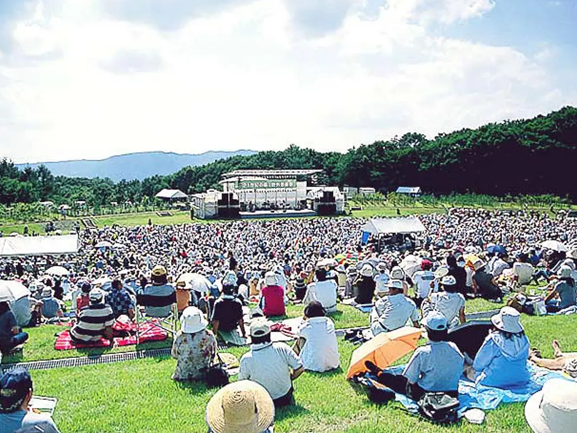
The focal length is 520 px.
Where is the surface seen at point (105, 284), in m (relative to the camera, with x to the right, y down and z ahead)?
(-3.82, 1.41, 10.74)

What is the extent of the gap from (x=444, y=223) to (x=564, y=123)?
129ft

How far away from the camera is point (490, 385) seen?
5666 millimetres

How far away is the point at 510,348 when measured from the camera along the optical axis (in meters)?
5.59

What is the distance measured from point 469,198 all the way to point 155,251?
44794 millimetres

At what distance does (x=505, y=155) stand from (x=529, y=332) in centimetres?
6782

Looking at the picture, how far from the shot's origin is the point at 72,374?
21.8 ft

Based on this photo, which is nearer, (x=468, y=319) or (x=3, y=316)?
(x=3, y=316)

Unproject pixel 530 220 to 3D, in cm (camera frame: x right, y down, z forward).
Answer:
(1949, 34, 4206)

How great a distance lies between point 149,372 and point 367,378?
112 inches

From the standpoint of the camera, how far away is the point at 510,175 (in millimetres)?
69108

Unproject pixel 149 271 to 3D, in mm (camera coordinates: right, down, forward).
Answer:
(-4703, 1855, 17521)

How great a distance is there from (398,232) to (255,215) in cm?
3551

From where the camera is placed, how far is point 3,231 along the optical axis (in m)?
41.4

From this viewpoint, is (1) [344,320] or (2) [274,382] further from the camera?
(1) [344,320]

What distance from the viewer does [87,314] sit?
321 inches

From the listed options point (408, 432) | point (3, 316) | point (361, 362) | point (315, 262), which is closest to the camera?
point (408, 432)

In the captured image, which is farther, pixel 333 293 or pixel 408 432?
pixel 333 293

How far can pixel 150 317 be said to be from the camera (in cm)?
894

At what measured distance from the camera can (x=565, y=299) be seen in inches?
412

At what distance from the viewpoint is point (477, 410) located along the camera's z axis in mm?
4935

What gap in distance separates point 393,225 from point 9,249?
61.4ft

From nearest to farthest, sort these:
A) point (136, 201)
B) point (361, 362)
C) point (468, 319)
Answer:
point (361, 362) < point (468, 319) < point (136, 201)
